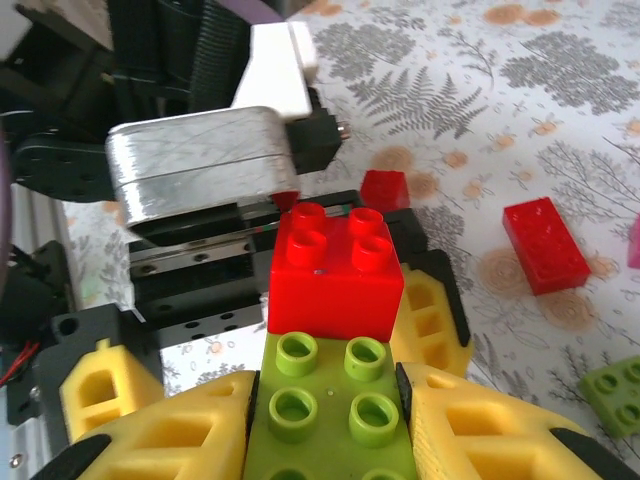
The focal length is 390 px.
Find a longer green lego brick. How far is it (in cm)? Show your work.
Pixel: (610, 389)
Edge pixels: (609, 366), (609, 433)
Apparent size = 433 − 366 = 67 px
Real size ≈ 3.4 cm
Distance = focal length × real size ÷ apparent size = 390 × 3.4 ÷ 67 = 19.8 cm
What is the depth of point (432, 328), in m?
0.15
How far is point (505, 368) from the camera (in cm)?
24.1
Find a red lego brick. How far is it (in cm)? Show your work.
Pixel: (336, 284)
Edge pixels: (272, 266), (402, 278)
Apparent size = √((402 − 272)² + (278 − 266)²) = 131 px
Real size ≈ 3.0 cm
Distance = focal length × real size ÷ apparent size = 390 × 3.0 ÷ 131 = 8.9 cm
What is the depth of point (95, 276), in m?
0.40
